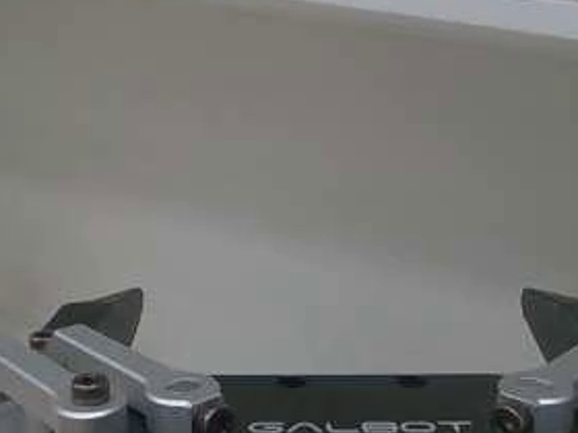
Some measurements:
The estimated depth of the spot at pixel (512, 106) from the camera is 62 centimetres.
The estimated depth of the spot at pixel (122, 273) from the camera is 75 centimetres.
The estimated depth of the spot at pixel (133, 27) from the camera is 72 centimetres.
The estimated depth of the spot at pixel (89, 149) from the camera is 75 centimetres.
